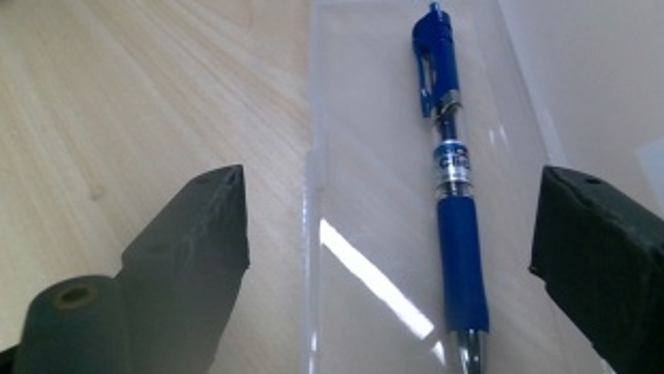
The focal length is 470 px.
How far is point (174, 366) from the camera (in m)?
0.070
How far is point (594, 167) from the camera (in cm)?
15.6
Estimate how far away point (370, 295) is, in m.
0.135
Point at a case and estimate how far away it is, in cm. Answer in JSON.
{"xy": [626, 13], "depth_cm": 16.3}
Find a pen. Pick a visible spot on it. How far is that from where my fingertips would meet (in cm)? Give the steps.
Where the fingertips would meet: at (388, 195), depth ≈ 11.2 cm
Pen: at (466, 319), depth ≈ 11.9 cm
Forward = object depth - fingertip depth = 11.9 - 11.2 = 0.7 cm
Right of the fingertips ≈ 2.1 cm
Down from the fingertips ≈ 3.2 cm
Total distance = √(forward² + right² + down²) = √(0.7² + 2.1² + 3.2²) = 3.9 cm
